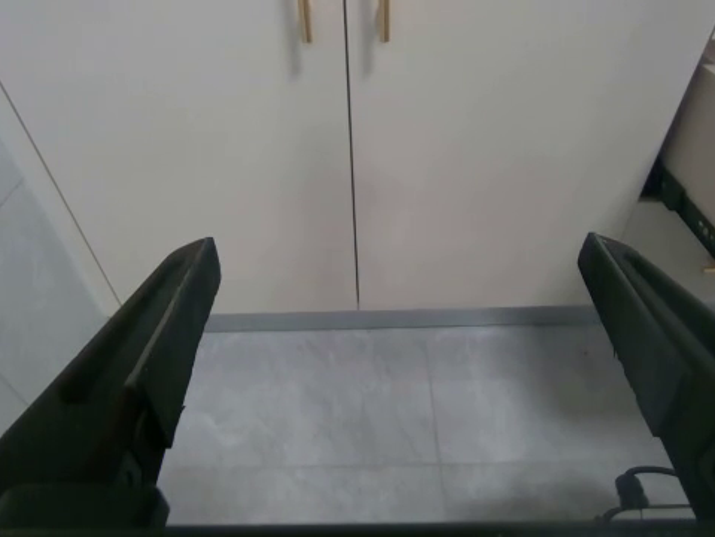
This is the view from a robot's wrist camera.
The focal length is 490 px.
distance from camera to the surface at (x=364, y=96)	600 millimetres.
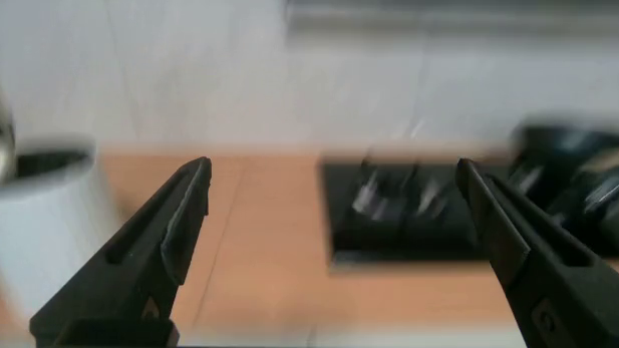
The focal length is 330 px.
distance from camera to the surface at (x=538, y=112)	1005 millimetres.
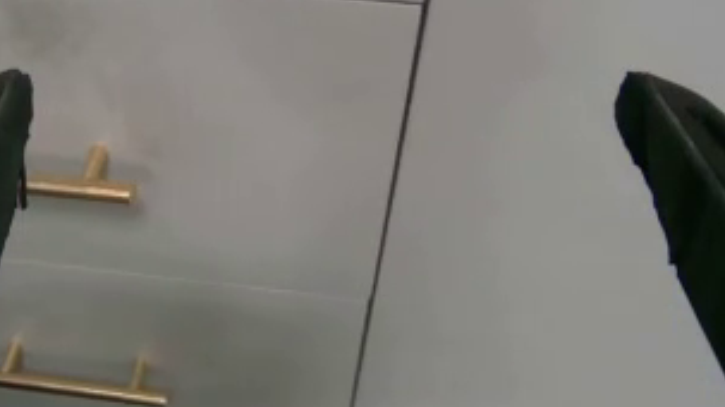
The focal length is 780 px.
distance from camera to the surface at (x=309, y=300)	574 millimetres.
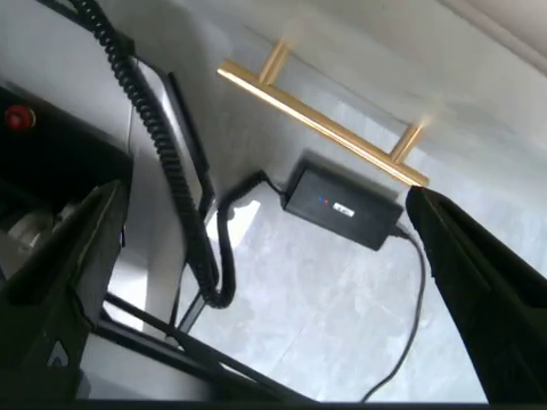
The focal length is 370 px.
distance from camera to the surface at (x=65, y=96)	394 millimetres.
